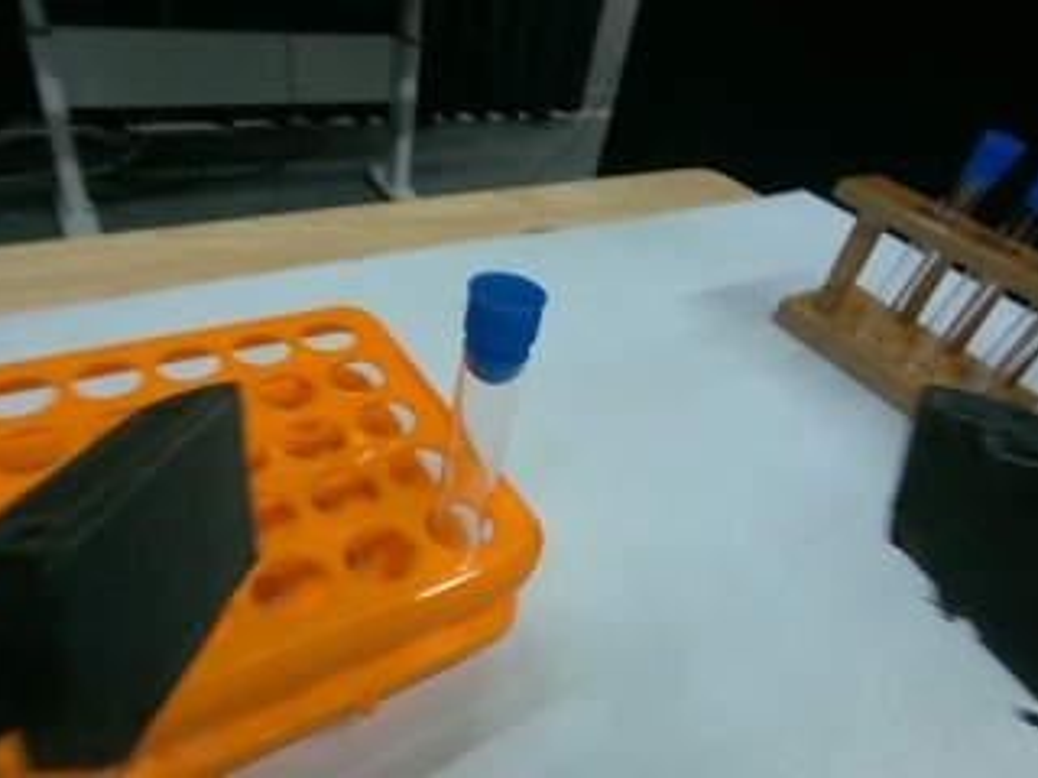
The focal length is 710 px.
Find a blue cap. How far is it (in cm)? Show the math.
Location: (507, 299)
Edges: (497, 382), (509, 272)
Apparent size = √((509 - 497)² + (382 - 272)²) = 111 px
Physical size ≈ 2.3 cm
Distance from the camera = focal length × physical size / apparent size = 710 × 2.3 / 111 = 14.7 cm
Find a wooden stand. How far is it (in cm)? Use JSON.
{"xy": [819, 316], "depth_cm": 38.1}
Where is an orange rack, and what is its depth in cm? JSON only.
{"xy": [364, 607], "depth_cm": 16.0}
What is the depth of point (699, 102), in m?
1.33
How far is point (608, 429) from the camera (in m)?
0.30
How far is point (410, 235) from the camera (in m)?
0.45
